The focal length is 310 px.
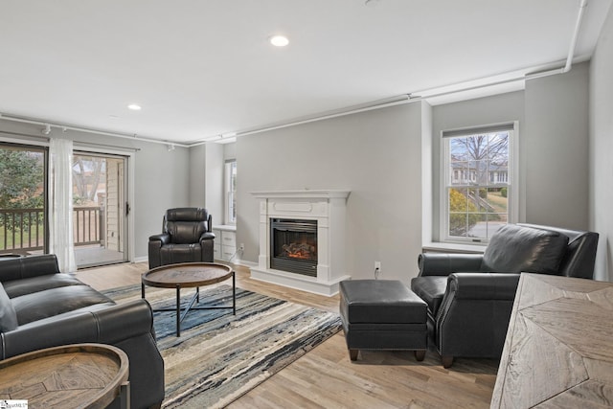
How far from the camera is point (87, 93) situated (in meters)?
3.41

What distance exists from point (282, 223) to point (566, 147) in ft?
10.5

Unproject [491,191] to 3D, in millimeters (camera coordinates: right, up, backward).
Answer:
(2104, 152, -3568)

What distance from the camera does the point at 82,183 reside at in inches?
266

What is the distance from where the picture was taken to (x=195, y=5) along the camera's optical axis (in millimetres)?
1899

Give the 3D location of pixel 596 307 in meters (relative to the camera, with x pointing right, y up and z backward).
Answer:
(0.88, -0.31, -0.95)

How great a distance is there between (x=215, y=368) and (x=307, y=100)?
2.87 m

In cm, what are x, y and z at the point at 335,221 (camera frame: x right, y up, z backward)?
(37, -22, -397)

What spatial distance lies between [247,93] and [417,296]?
104 inches

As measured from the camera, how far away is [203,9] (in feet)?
6.35

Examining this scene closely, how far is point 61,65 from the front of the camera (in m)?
2.71

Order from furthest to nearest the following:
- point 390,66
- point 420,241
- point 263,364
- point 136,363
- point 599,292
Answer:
point 420,241
point 390,66
point 263,364
point 136,363
point 599,292

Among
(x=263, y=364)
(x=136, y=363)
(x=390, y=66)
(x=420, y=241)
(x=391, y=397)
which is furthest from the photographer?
(x=420, y=241)

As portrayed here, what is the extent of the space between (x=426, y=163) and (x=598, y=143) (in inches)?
61.6

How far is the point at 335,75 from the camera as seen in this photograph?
2.96m

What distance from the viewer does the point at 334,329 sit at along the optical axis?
2.80 m

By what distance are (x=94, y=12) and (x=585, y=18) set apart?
3.19m

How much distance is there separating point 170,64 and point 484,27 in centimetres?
246

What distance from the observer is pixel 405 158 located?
3.68 metres

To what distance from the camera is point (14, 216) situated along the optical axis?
473 cm

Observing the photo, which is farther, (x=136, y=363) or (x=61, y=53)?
(x=61, y=53)

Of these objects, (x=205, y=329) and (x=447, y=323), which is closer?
(x=447, y=323)

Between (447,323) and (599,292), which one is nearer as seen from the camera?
(599,292)
